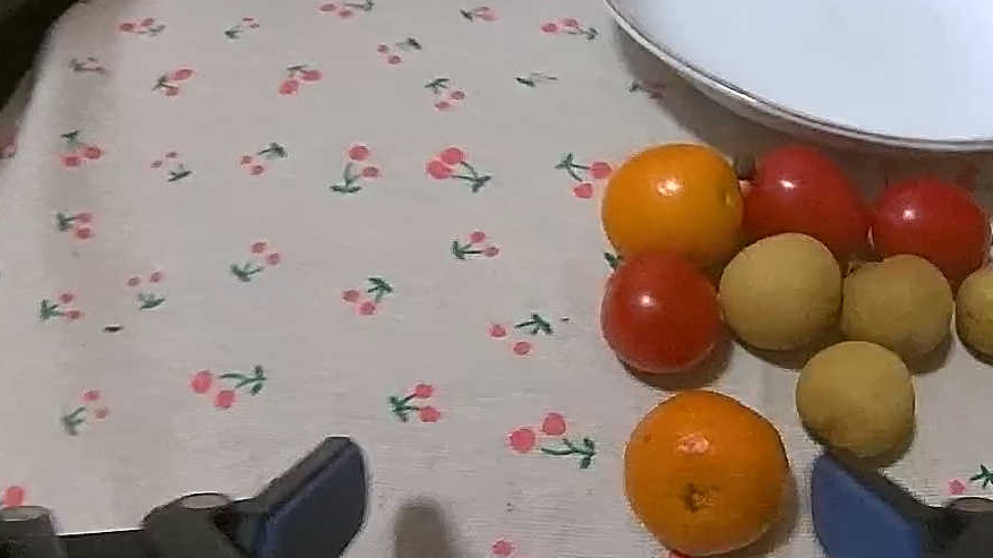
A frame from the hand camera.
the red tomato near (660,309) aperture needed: 0.03 meters.
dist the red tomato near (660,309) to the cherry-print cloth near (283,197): 0.12 meters.
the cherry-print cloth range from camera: 0.23 meters.
